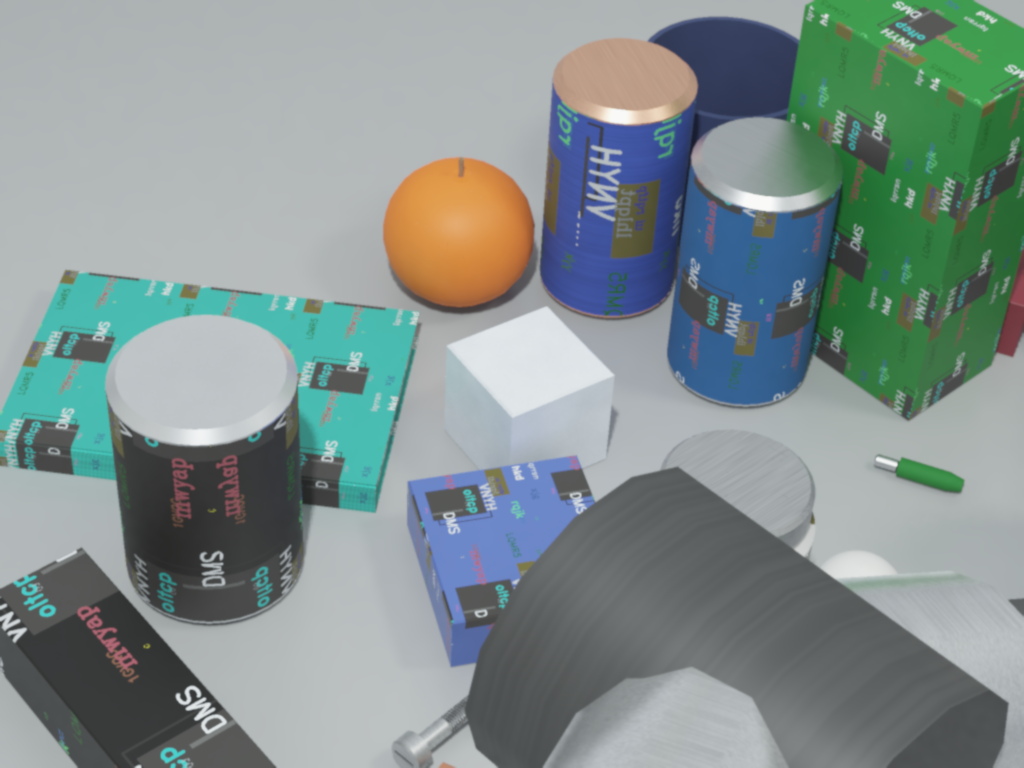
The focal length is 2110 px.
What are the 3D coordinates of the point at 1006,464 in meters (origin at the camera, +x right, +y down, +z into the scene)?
(0.224, 0.037, 0.956)

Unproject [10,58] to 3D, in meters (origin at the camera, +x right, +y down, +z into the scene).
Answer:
(-0.275, -0.179, 1.156)

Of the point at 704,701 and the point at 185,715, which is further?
the point at 185,715

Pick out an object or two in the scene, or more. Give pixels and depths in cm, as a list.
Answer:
- block (527, 394): 89.8 cm
- bolt (425, 741): 81.3 cm

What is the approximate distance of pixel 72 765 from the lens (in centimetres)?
81.1

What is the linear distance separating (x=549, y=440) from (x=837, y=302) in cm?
16.0

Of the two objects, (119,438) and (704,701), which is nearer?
(704,701)

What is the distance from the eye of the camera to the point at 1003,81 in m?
0.868

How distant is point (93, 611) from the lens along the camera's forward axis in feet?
2.685

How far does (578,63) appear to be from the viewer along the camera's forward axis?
0.961 meters

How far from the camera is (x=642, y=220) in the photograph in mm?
974

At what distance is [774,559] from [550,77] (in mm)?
751

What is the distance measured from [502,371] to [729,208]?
120 millimetres

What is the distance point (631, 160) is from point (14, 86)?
0.378 m

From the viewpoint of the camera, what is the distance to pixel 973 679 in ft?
1.401

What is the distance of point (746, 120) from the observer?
36.76 inches

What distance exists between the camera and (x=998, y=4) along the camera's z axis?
4.073 feet

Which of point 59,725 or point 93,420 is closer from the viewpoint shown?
point 59,725
